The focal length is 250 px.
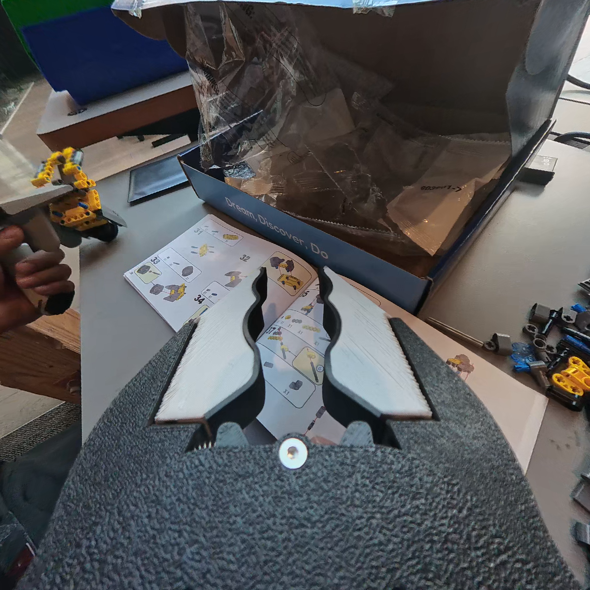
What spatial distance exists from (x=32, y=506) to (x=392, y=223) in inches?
18.44

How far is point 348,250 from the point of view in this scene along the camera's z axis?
191 millimetres

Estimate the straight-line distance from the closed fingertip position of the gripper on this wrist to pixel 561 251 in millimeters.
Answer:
245

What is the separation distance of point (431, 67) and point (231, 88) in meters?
0.171

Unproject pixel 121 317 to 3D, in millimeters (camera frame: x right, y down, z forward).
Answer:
(-177, 23, 252)

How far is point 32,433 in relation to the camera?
90.5cm

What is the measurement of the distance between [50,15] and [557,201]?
733mm

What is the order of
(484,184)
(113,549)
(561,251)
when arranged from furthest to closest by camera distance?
1. (561,251)
2. (484,184)
3. (113,549)

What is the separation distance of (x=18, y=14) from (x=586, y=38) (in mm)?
968

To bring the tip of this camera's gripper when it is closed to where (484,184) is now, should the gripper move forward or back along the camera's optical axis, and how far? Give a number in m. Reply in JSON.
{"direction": "forward", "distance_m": 0.030}

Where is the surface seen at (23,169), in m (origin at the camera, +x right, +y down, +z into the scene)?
(-2.751, -1.270, 2.511)

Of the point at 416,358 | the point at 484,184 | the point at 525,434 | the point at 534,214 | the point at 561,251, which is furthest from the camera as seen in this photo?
the point at 534,214

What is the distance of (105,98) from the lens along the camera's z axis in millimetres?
466

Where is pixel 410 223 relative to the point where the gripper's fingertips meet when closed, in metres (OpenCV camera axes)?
(0.083, -0.037, 0.024)

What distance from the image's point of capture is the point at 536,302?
190 mm

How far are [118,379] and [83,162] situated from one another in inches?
122.17

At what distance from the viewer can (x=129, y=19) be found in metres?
0.220

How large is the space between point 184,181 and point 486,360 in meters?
0.430

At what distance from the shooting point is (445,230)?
0.572ft

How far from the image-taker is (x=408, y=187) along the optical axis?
19.3 centimetres

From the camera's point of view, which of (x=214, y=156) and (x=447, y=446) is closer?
(x=447, y=446)

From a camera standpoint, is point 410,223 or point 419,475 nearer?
point 419,475

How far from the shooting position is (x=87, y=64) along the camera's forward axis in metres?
0.428

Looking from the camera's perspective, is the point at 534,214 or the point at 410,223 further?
the point at 534,214

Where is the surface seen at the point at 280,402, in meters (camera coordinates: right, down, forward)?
(-0.010, 0.071, 0.162)

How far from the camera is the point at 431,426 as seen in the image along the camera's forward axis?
0.061 meters

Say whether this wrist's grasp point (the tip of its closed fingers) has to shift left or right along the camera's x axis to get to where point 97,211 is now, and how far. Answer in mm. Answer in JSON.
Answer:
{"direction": "left", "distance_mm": 233}
